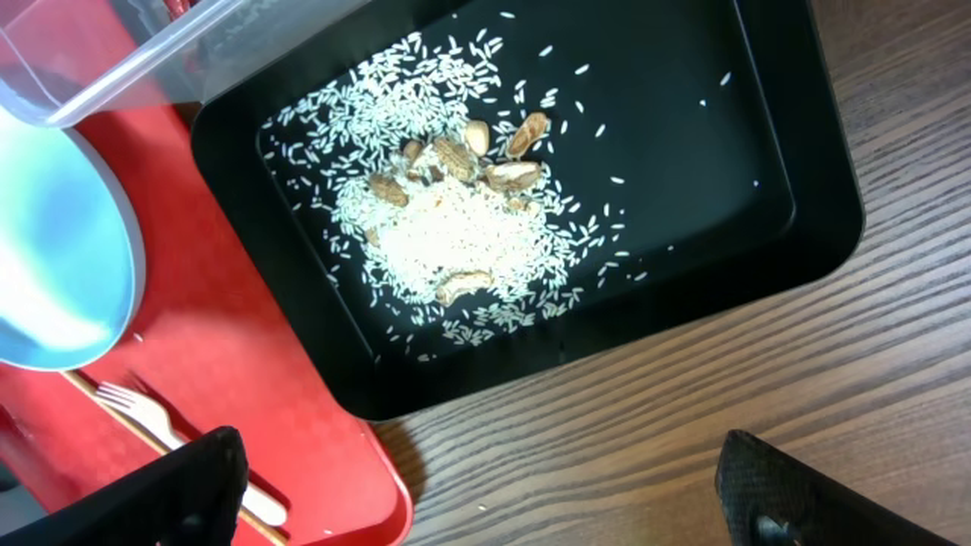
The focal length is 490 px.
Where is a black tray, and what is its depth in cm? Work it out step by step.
Location: (763, 235)
Opposite edges: (248, 251), (824, 69)
Span in pixels = sqrt((824 - 248)^2 + (251 - 69)^2) = 604 px
True span ≈ 27.6 cm
Depth = focal length * true span / span in pixels = 490 * 27.6 / 604 = 22.4 cm
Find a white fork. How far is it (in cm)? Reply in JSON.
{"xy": [113, 395], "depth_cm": 34.2}
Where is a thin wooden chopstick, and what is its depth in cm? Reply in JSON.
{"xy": [72, 376], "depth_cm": 34.3}
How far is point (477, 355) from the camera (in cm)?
29.1
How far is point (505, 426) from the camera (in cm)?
31.3
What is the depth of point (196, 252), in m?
0.30
